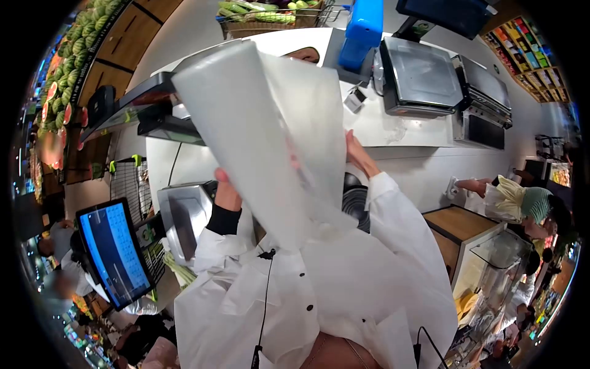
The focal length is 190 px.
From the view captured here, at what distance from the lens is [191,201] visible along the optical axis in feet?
2.135

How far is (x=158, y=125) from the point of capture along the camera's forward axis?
35.7 centimetres

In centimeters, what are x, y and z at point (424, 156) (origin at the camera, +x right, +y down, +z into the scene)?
(112.3, -30.0, 139.2)

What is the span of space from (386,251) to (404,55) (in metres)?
0.708

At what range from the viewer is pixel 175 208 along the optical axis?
64.8 centimetres

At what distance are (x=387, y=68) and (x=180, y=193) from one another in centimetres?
94.7

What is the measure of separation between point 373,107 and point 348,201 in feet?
1.698

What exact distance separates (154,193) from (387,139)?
1.145 metres

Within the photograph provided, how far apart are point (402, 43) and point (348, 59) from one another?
10.11 inches

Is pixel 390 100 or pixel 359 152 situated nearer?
pixel 359 152

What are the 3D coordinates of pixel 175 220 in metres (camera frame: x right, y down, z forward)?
(-0.508, 0.125, 0.656)

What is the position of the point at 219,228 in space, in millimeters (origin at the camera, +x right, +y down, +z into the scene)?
(-165, 80, 363)

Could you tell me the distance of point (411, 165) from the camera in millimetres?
1435

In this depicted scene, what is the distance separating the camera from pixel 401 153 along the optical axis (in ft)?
4.471

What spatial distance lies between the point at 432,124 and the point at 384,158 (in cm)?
66.0

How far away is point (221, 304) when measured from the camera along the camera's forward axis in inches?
10.74

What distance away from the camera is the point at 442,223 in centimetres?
106.0

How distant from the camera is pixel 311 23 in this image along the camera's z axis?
0.757 meters

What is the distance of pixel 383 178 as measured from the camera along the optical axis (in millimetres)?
483
